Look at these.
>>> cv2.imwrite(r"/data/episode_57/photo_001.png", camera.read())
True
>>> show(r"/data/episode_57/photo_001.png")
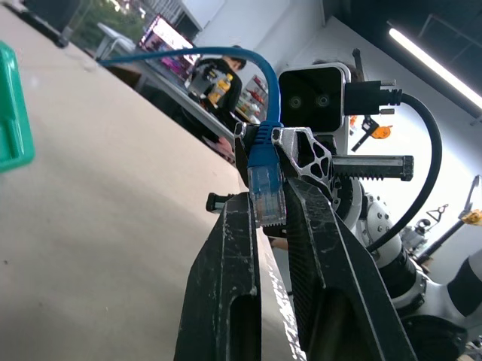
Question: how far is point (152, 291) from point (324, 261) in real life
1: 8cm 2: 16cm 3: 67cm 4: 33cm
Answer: 2: 16cm

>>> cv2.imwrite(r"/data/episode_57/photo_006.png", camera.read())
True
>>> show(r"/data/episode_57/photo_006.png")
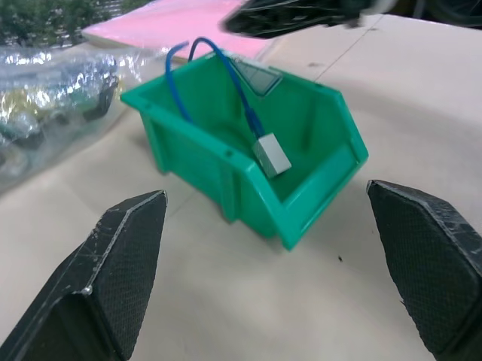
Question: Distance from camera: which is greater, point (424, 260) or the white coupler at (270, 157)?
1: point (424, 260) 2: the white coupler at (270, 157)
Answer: 2: the white coupler at (270, 157)

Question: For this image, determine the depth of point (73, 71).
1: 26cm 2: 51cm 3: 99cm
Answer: 1: 26cm

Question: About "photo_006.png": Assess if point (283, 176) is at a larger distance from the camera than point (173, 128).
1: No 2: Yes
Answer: 2: Yes

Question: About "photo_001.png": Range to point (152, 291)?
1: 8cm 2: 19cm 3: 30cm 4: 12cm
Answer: 2: 19cm

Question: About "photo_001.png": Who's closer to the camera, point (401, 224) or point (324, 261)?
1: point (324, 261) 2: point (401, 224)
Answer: 1: point (324, 261)

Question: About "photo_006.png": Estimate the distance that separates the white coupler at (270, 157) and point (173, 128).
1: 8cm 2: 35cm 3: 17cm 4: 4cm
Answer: 1: 8cm

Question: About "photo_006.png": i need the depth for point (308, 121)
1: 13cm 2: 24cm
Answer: 2: 24cm

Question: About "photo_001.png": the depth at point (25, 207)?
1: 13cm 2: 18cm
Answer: 2: 18cm

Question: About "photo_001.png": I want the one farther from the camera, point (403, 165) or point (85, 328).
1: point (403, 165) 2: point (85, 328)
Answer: 1: point (403, 165)

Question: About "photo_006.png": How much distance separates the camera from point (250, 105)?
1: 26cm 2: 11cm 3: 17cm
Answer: 1: 26cm

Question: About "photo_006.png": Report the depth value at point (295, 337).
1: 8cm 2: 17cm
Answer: 2: 17cm

